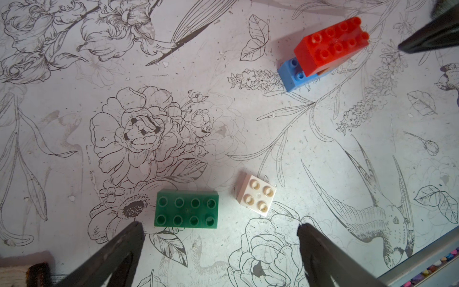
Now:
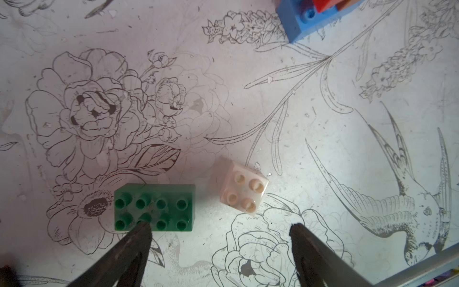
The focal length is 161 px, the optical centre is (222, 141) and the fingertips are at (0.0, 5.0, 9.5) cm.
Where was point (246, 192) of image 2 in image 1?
[260, 196]
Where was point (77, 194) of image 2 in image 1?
[119, 196]
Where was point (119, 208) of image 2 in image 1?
[161, 206]
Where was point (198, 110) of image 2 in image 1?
[222, 134]
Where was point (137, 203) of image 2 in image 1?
[176, 202]
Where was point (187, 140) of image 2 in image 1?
[213, 156]
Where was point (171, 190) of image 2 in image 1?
[202, 193]
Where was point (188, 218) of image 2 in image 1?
[215, 216]
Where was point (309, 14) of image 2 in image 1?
[300, 76]
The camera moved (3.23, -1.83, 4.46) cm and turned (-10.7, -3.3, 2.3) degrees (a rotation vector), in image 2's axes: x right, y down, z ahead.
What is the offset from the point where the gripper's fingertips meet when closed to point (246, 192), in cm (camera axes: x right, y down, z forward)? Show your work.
Match in image 1: (260, 196)
Lens distortion: small
Without the rotation = (260, 196) rotated by (10.7, 3.3, -2.3) degrees = (270, 163)
Shift in y = 163 − 192 = -29 px
Pixels from centre = 163 − 141 = 22 px
Depth = (focal length × move down − pixels from centre × move ahead) / shift = (161 × (-1.83) − 22 × 4.46) / (-29) = (-294.63 − 98.12) / (-29) = -392.75 / (-29) = 13.5 cm
Right of the camera ≈ 2.0 cm
Down from the camera ≈ 4.1 cm
Offset = (right, down, depth) − fingertips = (2.0, 4.1, 13.5) − (0.0, 5.0, 9.5) = (2.0, -0.9, 4.0) cm
Between the fingers? no
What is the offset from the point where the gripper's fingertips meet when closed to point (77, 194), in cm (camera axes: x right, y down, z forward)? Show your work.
Match in image 1: (119, 196)
Lens distortion: small
Without the rotation = (119, 196) rotated by (10.7, 3.3, -2.3) degrees = (137, 166)
Shift in x = 137 − 77 = 60 px
Pixels from centre = 137 − 222 = -85 px
Depth = (focal length × move right − pixels from centre × move ahead) / shift = (161 × 3.23 − (-85) × 4.46) / 60 = (520.03 − (-379.1)) / 60 = 899.13 / 60 = 15.0 cm
Right of the camera ≈ -13.5 cm
Down from the camera ≈ 4.6 cm
Offset = (right, down, depth) − fingertips = (-13.5, 4.6, 15.0) − (0.0, 5.0, 9.5) = (-13.5, -0.4, 5.5) cm
Between the fingers? no
